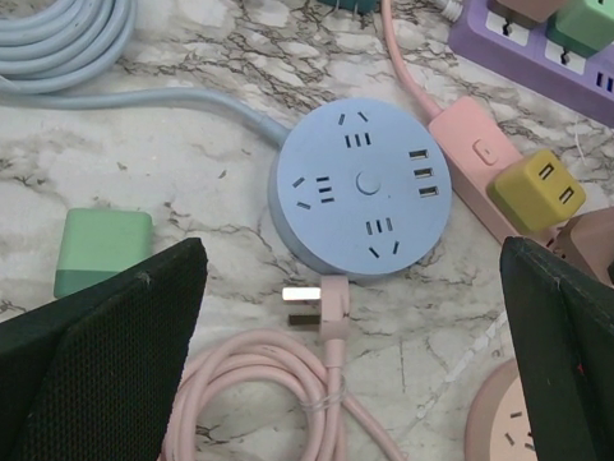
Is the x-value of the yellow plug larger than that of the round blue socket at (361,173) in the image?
Yes.

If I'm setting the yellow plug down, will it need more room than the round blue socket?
No.

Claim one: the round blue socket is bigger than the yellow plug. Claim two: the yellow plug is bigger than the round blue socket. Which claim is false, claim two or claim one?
Claim two.

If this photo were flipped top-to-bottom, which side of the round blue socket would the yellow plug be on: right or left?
Right.

